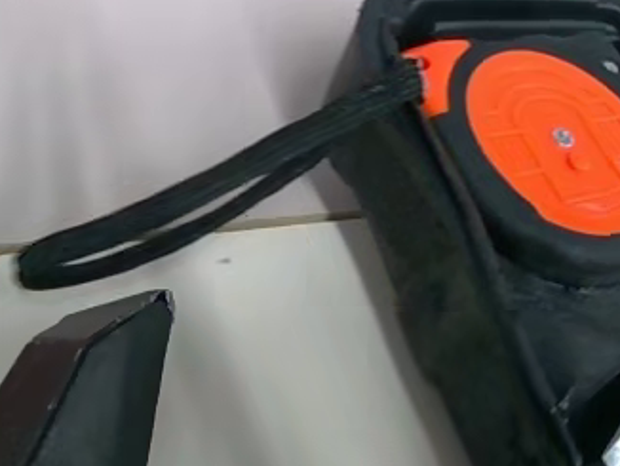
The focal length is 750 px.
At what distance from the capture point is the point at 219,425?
0.120 meters

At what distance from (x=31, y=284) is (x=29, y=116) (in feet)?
0.119

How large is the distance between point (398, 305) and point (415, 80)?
0.138ft

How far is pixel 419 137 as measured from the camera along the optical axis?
13.7 cm

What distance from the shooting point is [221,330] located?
5.14 inches

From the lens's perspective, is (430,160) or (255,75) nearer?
(430,160)

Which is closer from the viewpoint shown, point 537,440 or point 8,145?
point 537,440

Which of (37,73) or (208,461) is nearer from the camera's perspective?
(208,461)

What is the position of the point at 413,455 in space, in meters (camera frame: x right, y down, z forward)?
(0.018, 0.039, 0.130)

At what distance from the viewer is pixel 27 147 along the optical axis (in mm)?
139

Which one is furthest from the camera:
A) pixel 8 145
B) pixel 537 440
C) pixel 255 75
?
pixel 255 75

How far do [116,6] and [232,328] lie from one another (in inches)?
3.17

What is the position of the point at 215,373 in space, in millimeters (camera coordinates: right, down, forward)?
(-15, 23, 125)

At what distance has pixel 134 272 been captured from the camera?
0.132 metres

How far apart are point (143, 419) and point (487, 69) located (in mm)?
96

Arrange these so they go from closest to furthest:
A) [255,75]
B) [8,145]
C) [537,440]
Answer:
[537,440]
[8,145]
[255,75]

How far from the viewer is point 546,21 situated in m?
0.179

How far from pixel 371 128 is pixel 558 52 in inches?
1.99

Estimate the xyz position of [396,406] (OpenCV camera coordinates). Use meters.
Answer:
(0.016, 0.031, 0.135)

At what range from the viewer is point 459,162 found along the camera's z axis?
133 millimetres

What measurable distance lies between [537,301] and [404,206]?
0.030 m

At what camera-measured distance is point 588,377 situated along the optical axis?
0.119 metres

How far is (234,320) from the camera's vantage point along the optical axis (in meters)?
0.133
